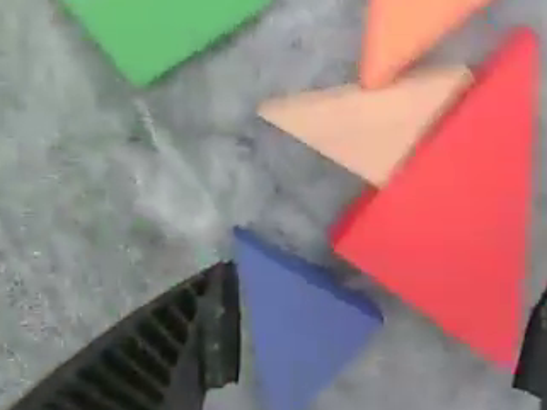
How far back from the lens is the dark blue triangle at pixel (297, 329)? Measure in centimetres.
20.4 centimetres

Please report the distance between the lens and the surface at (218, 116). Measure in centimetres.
18.2 centimetres

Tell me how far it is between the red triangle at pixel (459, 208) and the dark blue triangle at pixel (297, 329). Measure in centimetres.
5.3 centimetres

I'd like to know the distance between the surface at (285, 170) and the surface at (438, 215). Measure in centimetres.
4.0 centimetres

